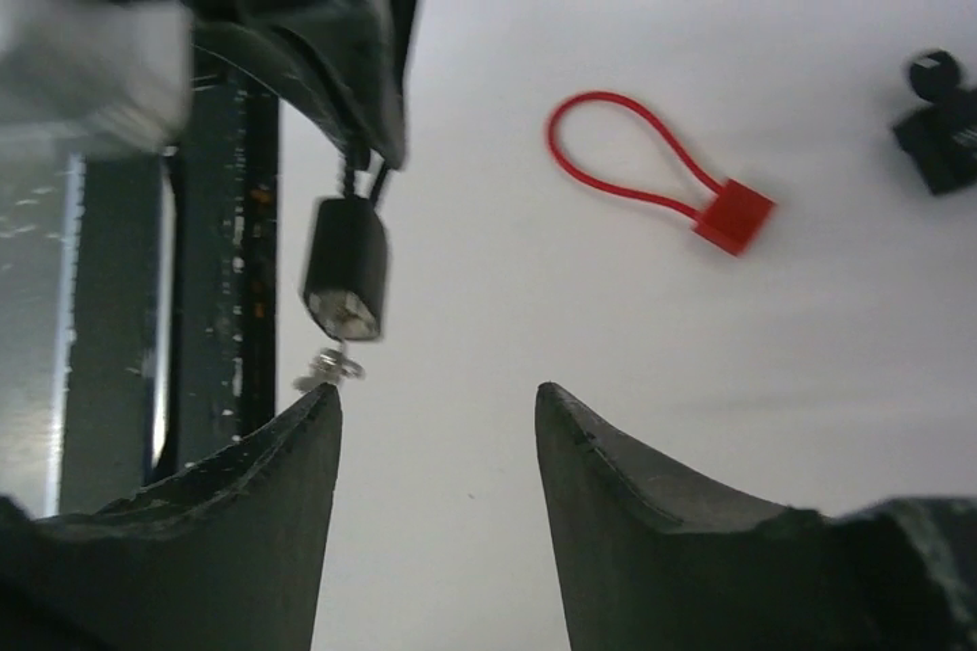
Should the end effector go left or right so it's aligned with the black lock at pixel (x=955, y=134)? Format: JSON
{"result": "right"}

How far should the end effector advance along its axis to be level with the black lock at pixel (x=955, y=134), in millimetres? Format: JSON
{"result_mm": 191}

